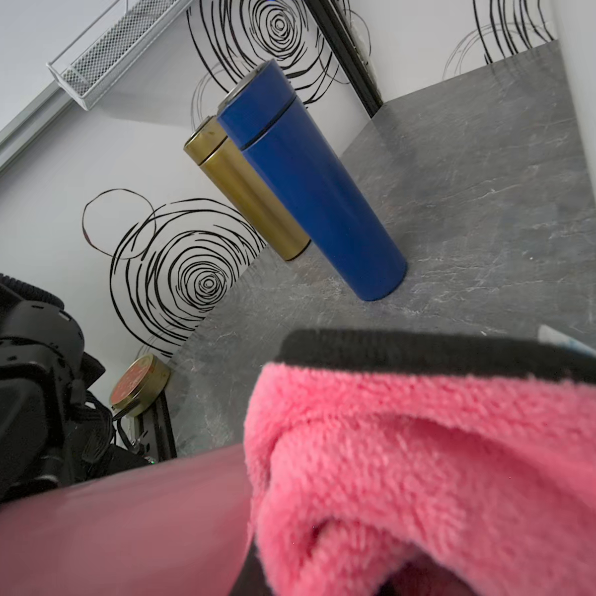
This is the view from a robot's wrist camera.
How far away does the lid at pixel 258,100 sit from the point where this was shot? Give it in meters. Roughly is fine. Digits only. 0.25
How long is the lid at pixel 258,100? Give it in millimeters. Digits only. 60
